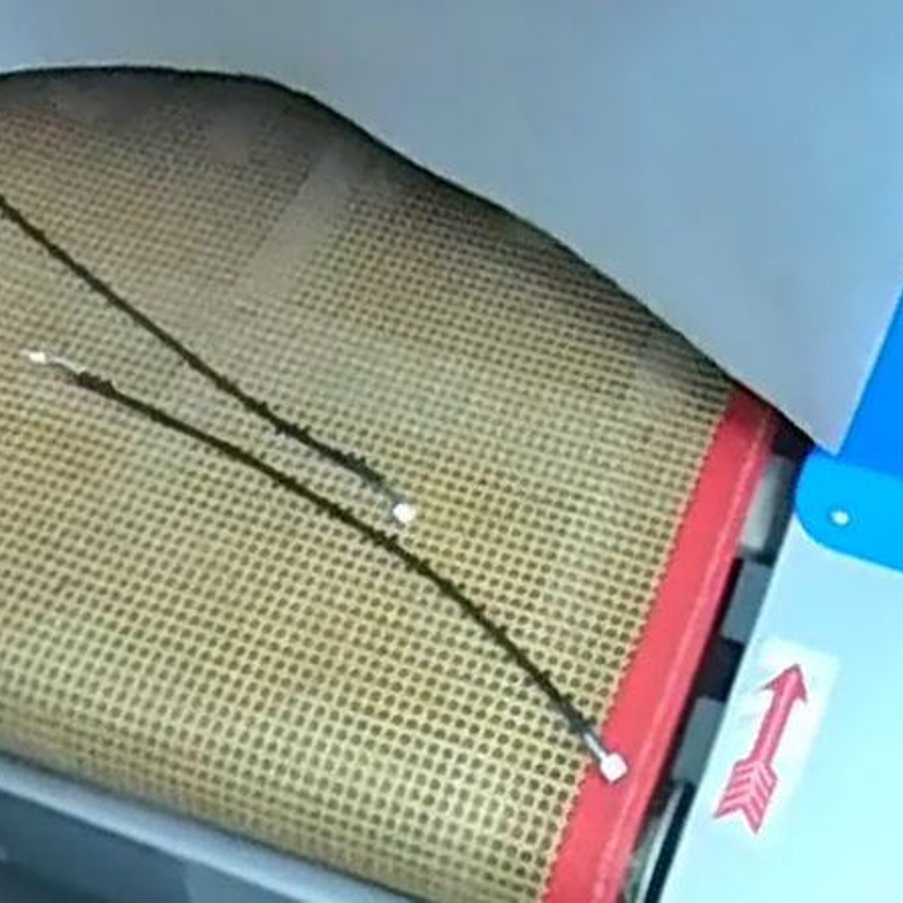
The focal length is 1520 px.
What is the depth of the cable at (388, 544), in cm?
53.2
